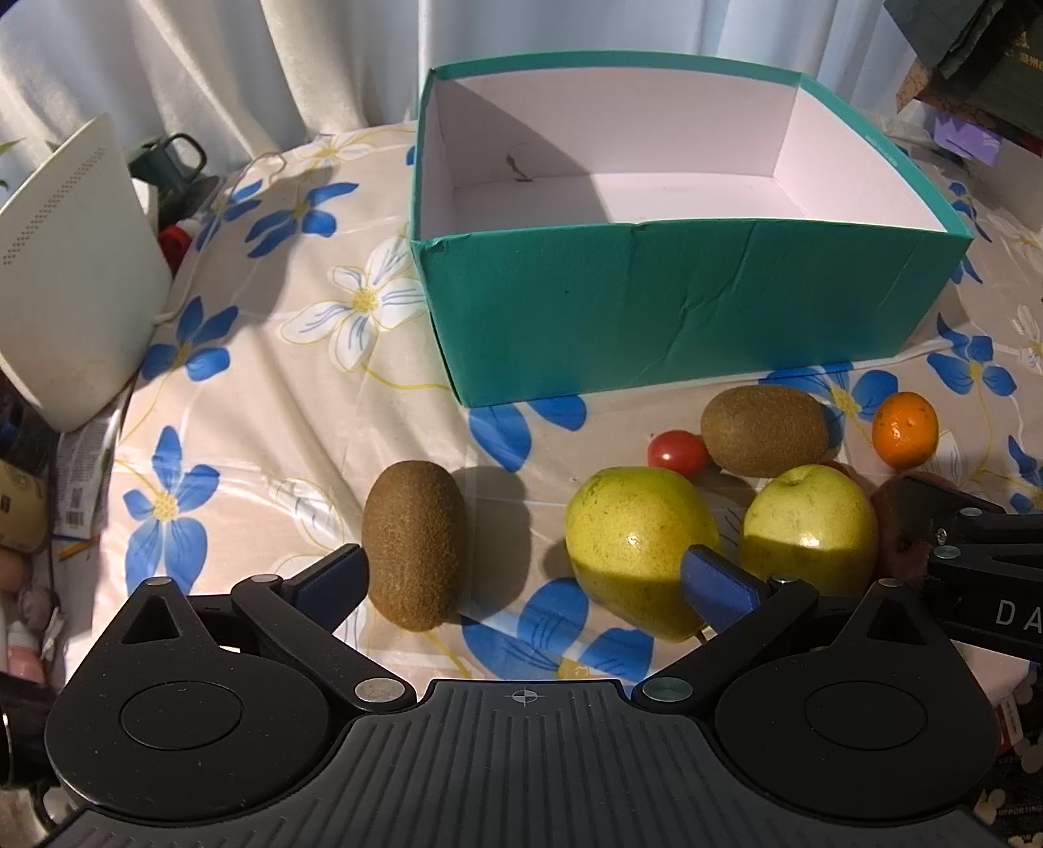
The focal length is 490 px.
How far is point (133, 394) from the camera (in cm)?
27.8
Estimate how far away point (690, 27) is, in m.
0.380
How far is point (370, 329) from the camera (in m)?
0.281
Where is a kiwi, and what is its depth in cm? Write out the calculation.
Position in the image: (414, 519)
Endpoints: (414, 460), (414, 631)
Apparent span = 631 - 460 = 171 px
True span ≈ 7.0 cm
Distance = focal length · true span / apparent span = 490 · 7.0 / 171 = 20.1 cm
